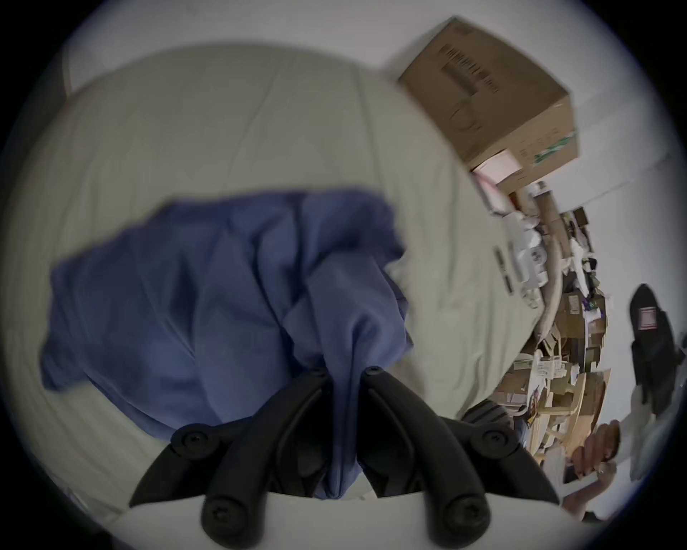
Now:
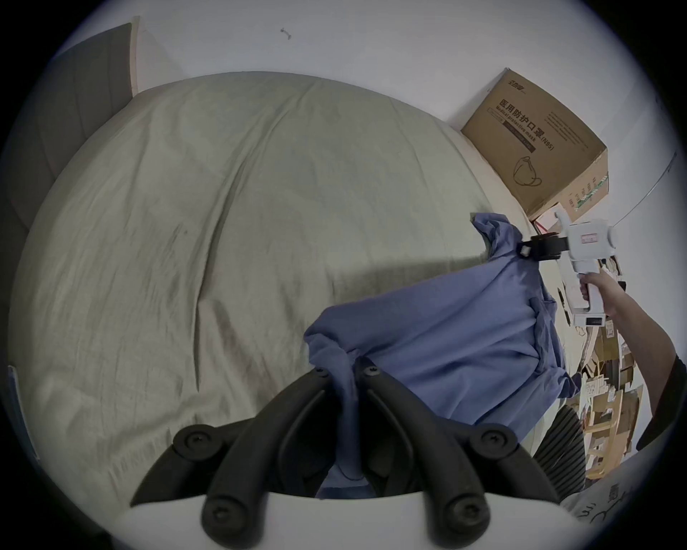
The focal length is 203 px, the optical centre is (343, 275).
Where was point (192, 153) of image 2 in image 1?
out of view
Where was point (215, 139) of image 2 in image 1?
out of view
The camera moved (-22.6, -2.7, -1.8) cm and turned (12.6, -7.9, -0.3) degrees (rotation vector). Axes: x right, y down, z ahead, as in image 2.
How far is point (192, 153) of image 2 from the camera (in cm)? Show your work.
In image 1: out of view, so can't triangulate
Estimated depth ≈ 19.1 cm
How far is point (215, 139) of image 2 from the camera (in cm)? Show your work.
In image 1: out of view, so can't triangulate
Estimated depth ≈ 21.3 cm
